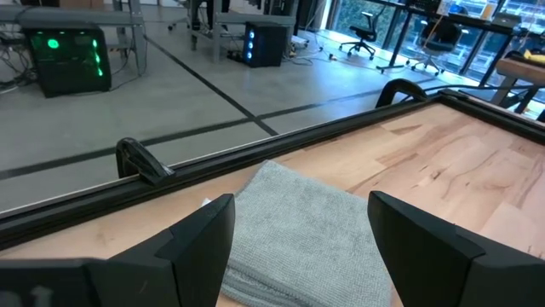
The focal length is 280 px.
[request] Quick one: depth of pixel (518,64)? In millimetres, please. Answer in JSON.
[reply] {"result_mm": 1500}
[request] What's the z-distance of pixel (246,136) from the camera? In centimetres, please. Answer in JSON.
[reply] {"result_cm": 198.0}
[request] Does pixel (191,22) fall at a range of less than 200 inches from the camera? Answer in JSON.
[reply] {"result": true}
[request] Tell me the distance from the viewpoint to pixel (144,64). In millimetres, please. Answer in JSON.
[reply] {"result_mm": 2606}
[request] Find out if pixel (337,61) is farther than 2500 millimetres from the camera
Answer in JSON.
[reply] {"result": true}
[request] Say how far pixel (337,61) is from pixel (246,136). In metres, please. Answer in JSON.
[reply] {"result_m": 2.747}
